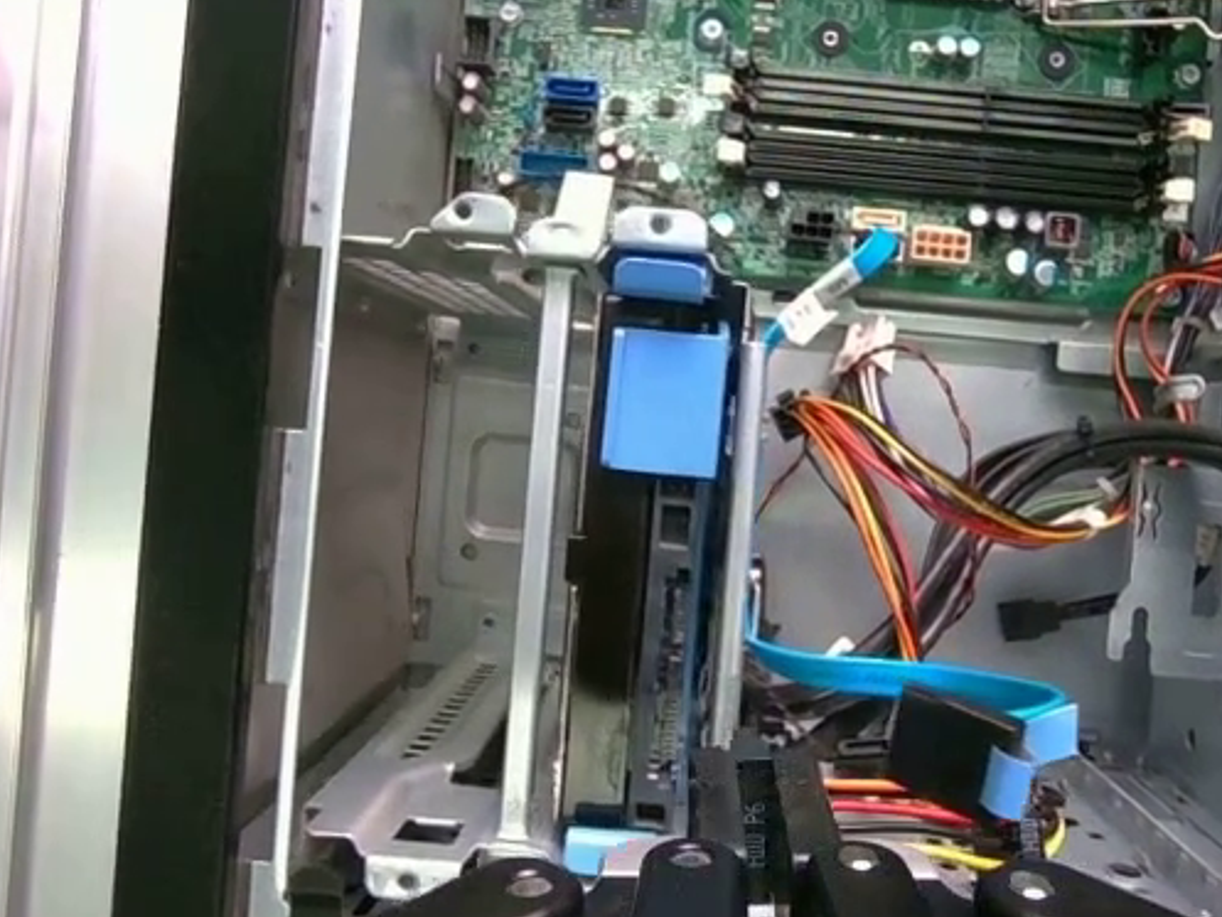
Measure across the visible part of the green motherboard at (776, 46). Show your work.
Actual size ≈ 23.8 cm
Edges: (468, 32), (1203, 66)
Apparent size = √((1203 − 468)² + (66 − 32)²) = 736 px
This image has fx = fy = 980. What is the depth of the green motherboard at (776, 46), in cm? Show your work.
Distance = focal length × actual size ÷ apparent size = 980 × 23.8 ÷ 736 = 31.7 cm
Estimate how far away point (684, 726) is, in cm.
18.4
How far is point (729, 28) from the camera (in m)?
0.315
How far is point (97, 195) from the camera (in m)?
0.334
